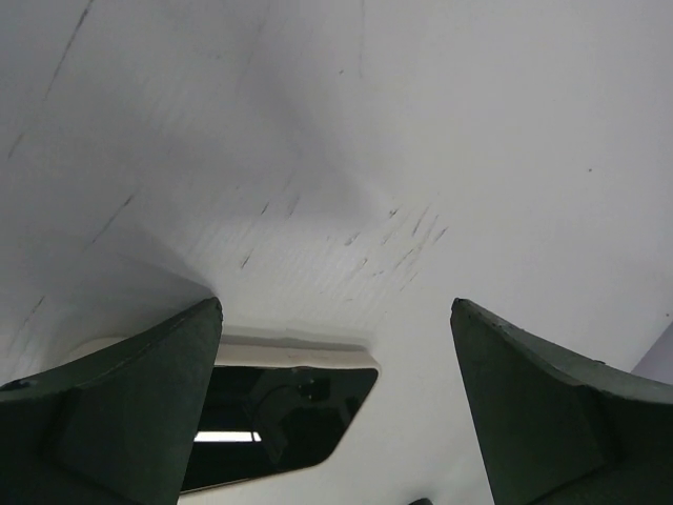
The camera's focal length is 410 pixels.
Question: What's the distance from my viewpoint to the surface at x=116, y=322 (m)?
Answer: 0.134 m

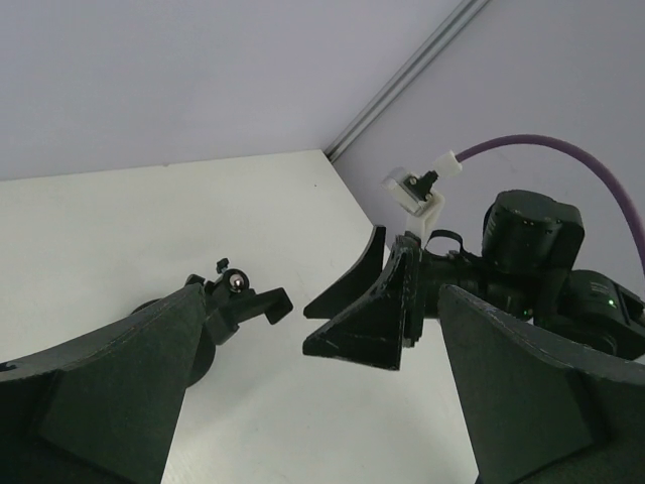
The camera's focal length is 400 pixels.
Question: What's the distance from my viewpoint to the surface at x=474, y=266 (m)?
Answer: 0.336 m

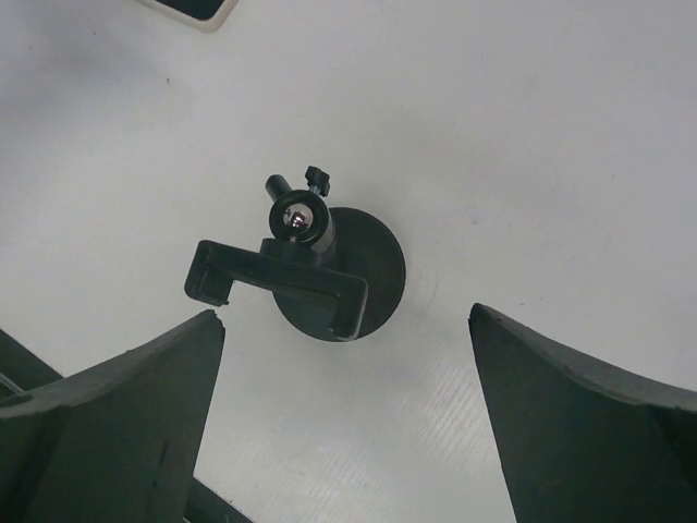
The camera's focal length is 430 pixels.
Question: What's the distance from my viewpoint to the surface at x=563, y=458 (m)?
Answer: 0.086 m

